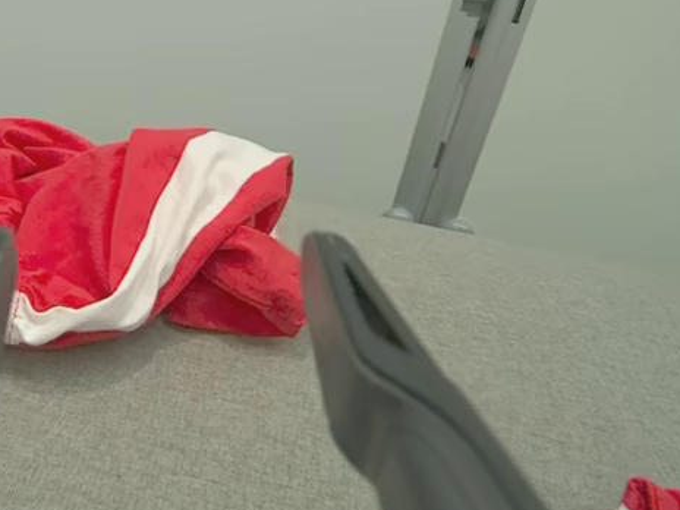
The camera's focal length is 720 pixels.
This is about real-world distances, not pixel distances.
Quick check: how far is the spot at pixel 28,166 from the spot at pixel 314,427?
Answer:
It comes to 23.5 cm.
For this image, determine the depth of the spot at pixel 414,427.
Answer:
Approximately 8.1 cm.
Depth reading at the spot at pixel 28,166?
Answer:
About 40.8 cm from the camera.
the depth at the spot at pixel 353,323?
Answer:
Maybe 9.3 cm.
